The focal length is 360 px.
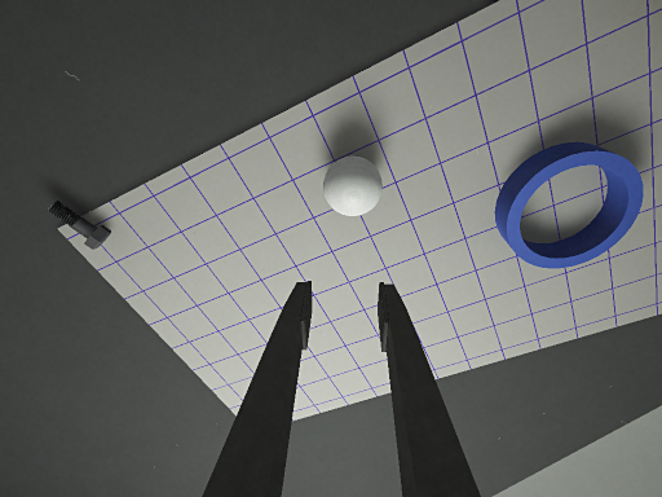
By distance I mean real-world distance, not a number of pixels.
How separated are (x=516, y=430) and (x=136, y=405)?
1.512ft

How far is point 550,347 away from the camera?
374 millimetres

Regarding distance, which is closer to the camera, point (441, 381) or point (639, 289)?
point (639, 289)

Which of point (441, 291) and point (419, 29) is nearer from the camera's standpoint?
point (419, 29)

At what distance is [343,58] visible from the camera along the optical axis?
24.3 centimetres

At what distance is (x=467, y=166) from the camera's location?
276 millimetres

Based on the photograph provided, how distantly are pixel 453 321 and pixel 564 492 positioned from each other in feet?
7.586

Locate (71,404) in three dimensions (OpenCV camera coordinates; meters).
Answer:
(-0.309, 0.186, 0.432)

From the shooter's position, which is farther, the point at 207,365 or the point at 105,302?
the point at 207,365

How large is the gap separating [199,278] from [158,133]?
130 mm

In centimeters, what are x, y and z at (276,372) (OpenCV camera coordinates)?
(-1.7, 3.9, 11.4)

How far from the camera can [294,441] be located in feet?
1.521

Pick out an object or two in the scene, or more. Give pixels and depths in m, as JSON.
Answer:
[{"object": "ball", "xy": [352, 185], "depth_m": 0.242}, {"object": "bolt", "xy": [80, 225], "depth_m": 0.291}]

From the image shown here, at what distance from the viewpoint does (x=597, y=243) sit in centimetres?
28.3

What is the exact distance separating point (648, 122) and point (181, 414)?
20.94 inches

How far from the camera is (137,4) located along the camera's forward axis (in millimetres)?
229

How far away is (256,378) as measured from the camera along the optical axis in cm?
11.2

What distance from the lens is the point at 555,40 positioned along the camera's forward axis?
23.3 centimetres
